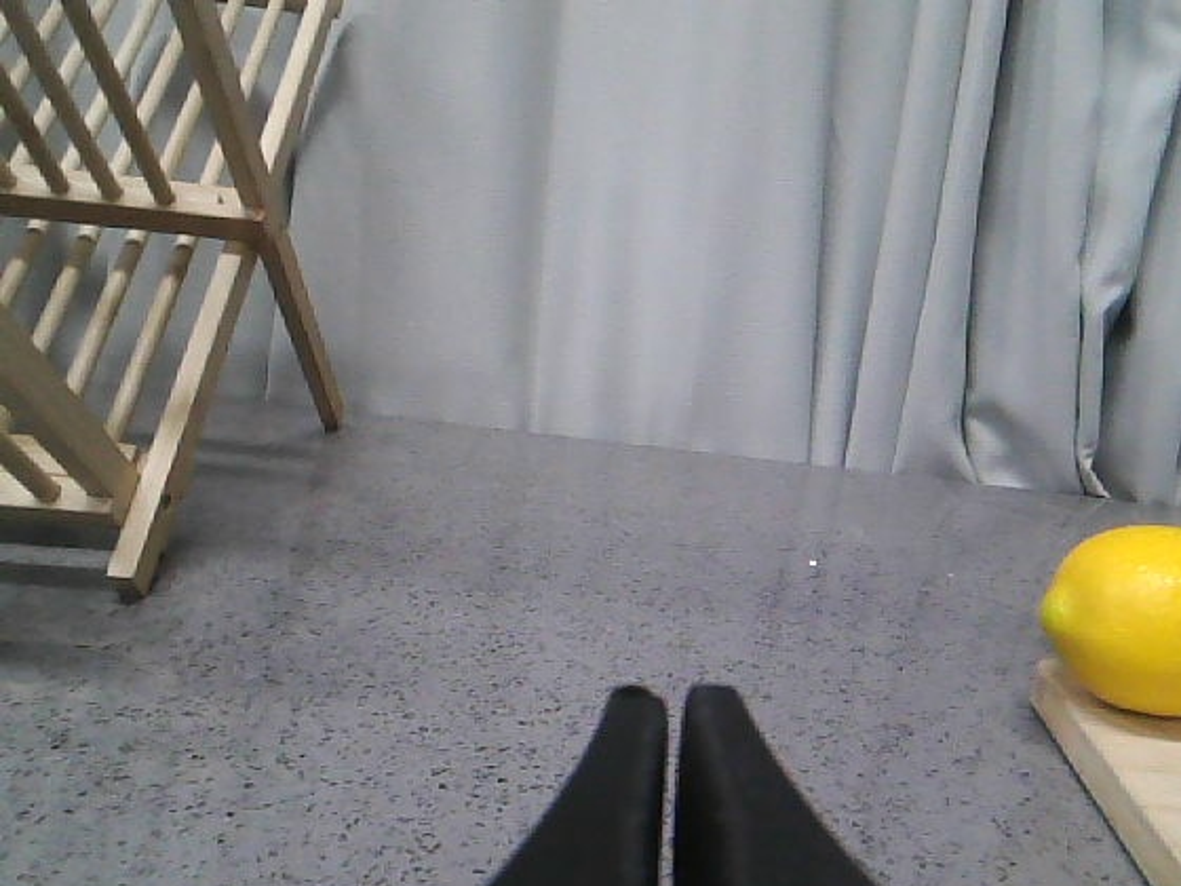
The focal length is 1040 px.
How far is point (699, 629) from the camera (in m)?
0.436
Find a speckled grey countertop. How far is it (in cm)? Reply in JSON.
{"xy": [530, 636], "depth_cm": 41.1}
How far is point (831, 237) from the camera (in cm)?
70.5
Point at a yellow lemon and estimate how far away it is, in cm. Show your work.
Position in the image: (1175, 617)
Edges: (1171, 526), (1171, 718)
Size in pixels = 718 - 526 = 192 px
Actual size ~ 6.5 cm
Depth = focal length * actual size / size in pixels = 1040 * 6.5 / 192 = 35.2 cm
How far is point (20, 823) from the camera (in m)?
0.273
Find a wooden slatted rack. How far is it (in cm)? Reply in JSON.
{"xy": [127, 277], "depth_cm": 48.1}
